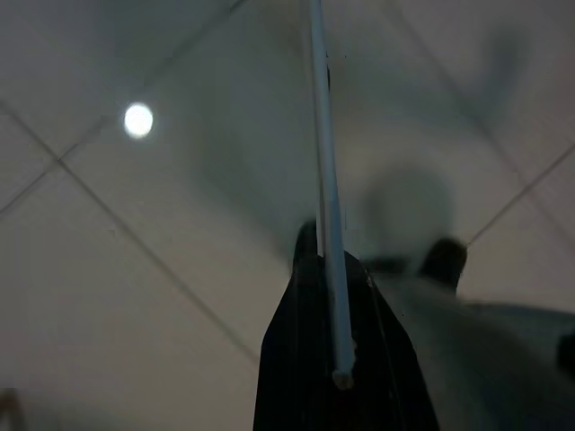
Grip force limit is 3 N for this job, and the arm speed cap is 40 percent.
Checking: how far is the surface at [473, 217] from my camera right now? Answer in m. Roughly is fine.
approximately 0.69 m
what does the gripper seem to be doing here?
It seems to be holding or lining up with a long thin pale strip above a tiled floor.
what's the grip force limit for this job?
The grip force limit is 3 N.
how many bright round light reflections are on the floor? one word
One
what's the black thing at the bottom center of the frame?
The gripper's dark tapered jaws
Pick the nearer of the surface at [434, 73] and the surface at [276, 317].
the surface at [276, 317]
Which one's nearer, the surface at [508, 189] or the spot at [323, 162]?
the spot at [323, 162]
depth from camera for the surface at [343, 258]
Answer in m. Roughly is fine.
approximately 0.08 m
